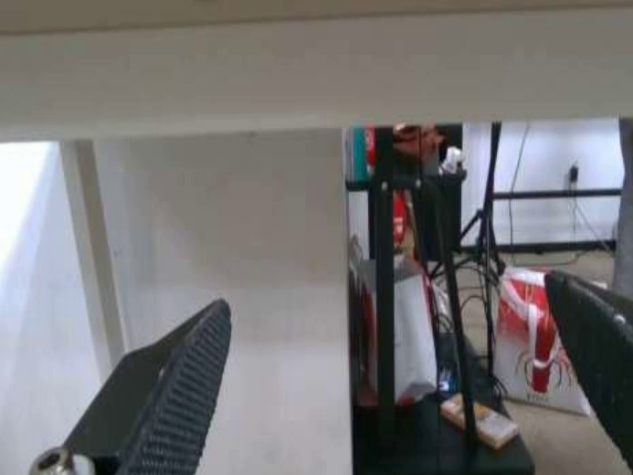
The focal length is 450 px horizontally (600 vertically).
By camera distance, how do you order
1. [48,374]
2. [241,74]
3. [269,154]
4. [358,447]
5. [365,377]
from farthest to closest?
[365,377], [358,447], [48,374], [269,154], [241,74]

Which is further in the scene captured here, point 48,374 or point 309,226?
point 48,374

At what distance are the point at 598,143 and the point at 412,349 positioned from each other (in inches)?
95.64

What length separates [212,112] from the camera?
0.270 metres

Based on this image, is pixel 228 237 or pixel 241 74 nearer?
pixel 241 74

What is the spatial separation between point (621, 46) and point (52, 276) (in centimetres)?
99.4

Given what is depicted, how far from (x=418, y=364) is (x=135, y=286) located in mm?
684

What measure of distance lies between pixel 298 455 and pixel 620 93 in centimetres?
84.6

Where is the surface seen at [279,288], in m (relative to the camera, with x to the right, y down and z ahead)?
(-0.070, 0.078, 0.893)

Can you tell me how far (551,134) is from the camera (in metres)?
2.806

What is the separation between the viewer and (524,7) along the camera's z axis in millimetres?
230

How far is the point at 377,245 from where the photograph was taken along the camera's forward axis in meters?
0.997

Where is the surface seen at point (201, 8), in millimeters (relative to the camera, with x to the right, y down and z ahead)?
(-55, -82, 224)

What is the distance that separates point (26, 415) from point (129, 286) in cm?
34.3

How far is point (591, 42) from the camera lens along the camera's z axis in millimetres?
237

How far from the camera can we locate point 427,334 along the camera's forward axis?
113.3cm

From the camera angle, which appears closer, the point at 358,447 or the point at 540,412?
the point at 358,447

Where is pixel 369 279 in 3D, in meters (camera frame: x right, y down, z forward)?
(0.142, 0.085, 1.170)

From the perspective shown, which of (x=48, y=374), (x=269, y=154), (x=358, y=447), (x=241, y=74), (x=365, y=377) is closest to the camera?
(x=241, y=74)

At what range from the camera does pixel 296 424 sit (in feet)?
3.081

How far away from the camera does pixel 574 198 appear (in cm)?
280.3

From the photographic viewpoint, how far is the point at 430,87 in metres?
0.252

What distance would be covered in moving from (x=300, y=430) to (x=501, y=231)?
7.824 ft
